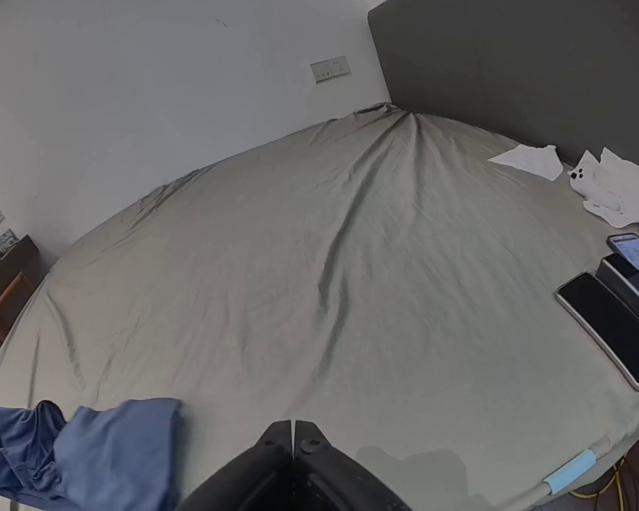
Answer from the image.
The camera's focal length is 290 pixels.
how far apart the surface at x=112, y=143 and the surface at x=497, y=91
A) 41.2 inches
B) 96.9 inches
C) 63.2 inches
C

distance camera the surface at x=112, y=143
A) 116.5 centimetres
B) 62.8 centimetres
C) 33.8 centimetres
A

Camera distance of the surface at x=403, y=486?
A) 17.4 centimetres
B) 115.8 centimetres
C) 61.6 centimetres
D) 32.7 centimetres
A

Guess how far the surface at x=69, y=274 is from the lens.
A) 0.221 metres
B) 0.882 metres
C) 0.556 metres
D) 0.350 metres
B

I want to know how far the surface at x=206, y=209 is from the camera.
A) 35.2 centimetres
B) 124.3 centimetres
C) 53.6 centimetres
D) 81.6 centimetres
D

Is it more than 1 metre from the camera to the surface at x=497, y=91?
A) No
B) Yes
A

